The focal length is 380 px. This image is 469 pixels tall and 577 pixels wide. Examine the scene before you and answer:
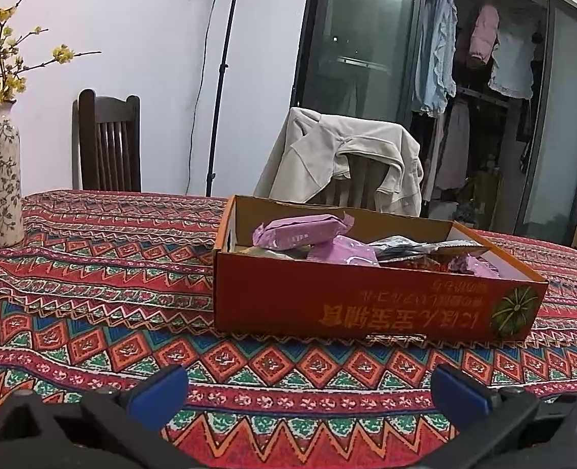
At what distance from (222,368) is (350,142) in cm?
115.3

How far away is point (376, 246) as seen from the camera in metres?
0.401

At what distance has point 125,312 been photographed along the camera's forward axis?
12.27 inches

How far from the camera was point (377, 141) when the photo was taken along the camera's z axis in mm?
1302

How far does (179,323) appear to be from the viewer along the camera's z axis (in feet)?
1.013

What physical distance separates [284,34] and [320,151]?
97.2 centimetres

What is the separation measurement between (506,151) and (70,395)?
440.1 cm

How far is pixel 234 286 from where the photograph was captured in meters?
0.292

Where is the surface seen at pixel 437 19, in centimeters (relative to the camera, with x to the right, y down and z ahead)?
(106.9, -164.1, 236.3)

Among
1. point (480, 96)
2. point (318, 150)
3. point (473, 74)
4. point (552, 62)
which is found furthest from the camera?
point (480, 96)

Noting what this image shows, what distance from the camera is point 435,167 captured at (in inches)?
127.45

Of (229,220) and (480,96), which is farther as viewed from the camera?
(480,96)

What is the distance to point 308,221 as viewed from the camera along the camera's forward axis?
1.147 ft

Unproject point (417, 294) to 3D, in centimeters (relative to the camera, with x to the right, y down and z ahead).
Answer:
(10.9, 5.0, 30.7)

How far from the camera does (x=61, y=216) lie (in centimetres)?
56.3

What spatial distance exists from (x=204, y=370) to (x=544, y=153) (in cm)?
282.8

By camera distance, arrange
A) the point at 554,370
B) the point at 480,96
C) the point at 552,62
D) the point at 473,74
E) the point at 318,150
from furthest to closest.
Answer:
1. the point at 480,96
2. the point at 473,74
3. the point at 552,62
4. the point at 318,150
5. the point at 554,370

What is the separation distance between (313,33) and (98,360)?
209.8 centimetres

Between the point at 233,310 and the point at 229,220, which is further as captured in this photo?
the point at 229,220

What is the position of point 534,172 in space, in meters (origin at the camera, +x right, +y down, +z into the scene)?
(1.726, -0.487, 2.270)

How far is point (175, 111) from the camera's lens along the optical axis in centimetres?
160.8

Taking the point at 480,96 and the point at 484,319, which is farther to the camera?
the point at 480,96

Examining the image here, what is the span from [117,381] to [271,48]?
1.959m
